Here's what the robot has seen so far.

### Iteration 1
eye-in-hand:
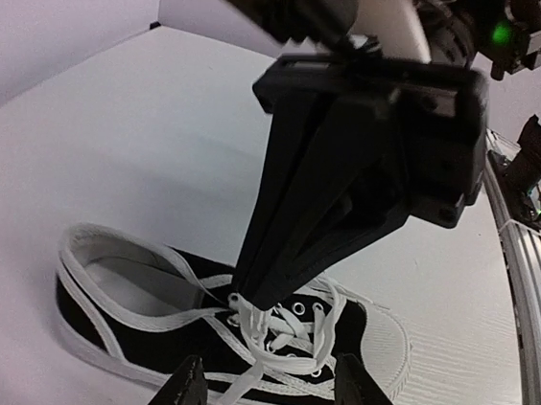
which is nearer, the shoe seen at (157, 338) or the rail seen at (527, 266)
the shoe
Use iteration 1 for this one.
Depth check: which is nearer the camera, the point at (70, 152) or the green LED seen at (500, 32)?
the green LED seen at (500, 32)
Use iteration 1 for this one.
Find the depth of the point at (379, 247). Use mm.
317 mm

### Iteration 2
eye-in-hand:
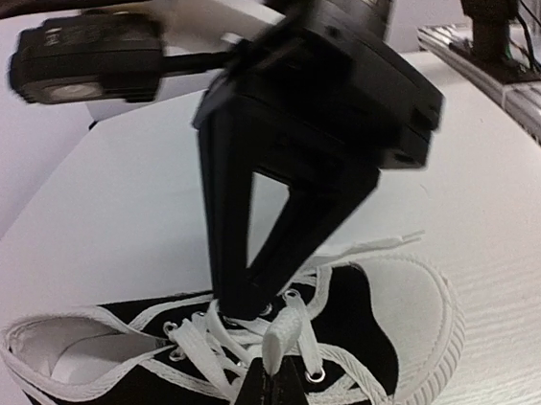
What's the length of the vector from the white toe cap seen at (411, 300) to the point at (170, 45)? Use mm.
152 mm
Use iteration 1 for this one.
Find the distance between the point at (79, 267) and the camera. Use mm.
139 mm
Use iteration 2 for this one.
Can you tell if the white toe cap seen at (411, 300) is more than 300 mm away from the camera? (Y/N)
N
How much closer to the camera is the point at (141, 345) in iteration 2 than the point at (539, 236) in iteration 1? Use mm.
238 mm
